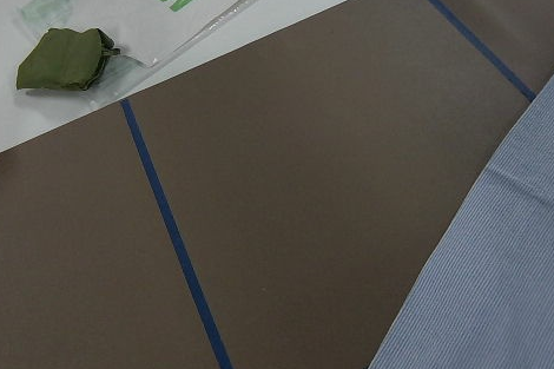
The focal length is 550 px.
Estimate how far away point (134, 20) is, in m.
0.889
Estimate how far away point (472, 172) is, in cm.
54.8
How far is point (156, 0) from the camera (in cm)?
91.0
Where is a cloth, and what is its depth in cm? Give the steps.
Pixel: (67, 60)
Edge pixels: (25, 59), (107, 59)
Size in pixels = 107 - 25 = 82 px
True size: about 12.3 cm
Depth = focal length * true size / size in pixels = 550 * 12.3 / 82 = 82.5 cm
